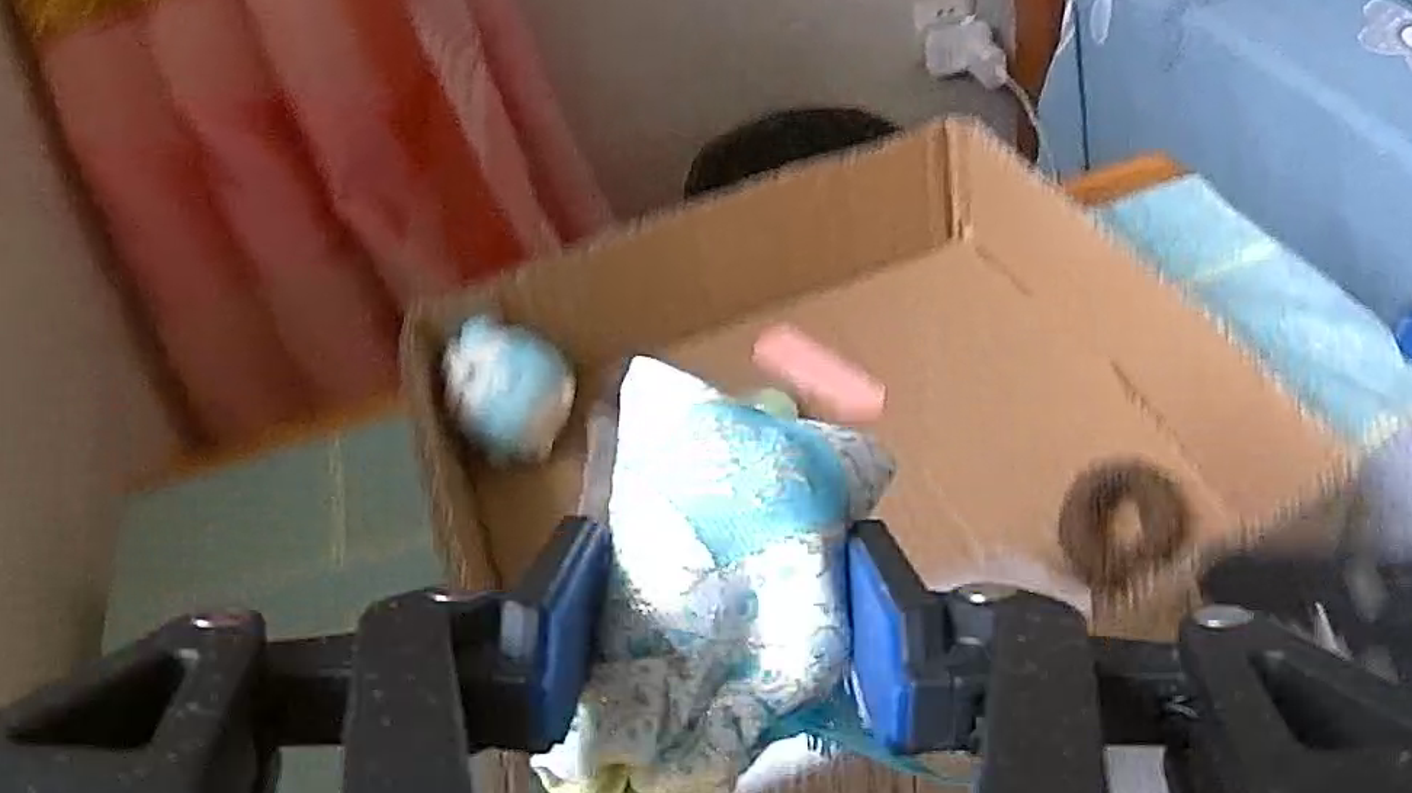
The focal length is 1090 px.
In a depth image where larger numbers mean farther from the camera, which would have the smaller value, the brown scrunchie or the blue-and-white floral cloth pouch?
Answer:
the blue-and-white floral cloth pouch
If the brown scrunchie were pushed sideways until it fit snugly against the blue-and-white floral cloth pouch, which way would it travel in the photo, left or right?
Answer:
left
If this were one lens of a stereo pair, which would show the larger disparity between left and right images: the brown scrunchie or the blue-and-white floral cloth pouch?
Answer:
the blue-and-white floral cloth pouch
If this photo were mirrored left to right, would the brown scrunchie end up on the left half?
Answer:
yes
